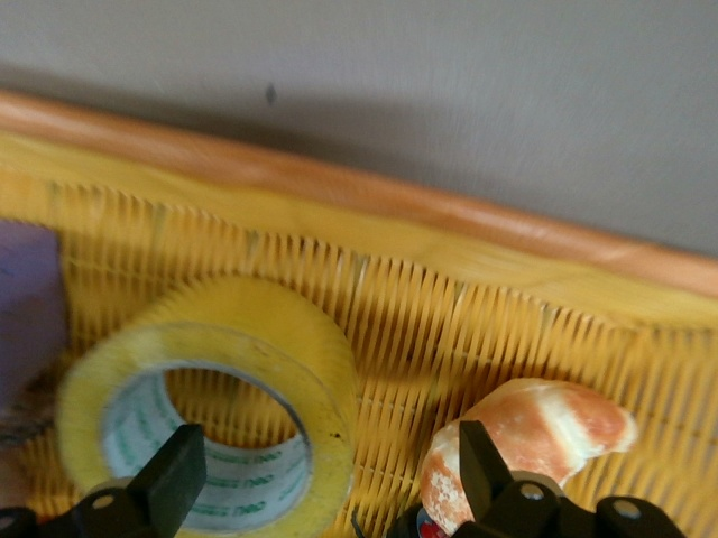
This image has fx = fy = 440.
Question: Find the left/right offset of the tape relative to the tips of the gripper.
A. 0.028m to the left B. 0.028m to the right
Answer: A

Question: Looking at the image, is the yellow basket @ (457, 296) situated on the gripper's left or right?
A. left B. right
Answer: B

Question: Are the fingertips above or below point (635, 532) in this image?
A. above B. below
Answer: A

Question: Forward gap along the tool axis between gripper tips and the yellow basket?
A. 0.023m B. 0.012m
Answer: A

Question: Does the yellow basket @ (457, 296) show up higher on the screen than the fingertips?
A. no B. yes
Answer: B

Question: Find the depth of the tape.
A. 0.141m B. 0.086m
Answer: A

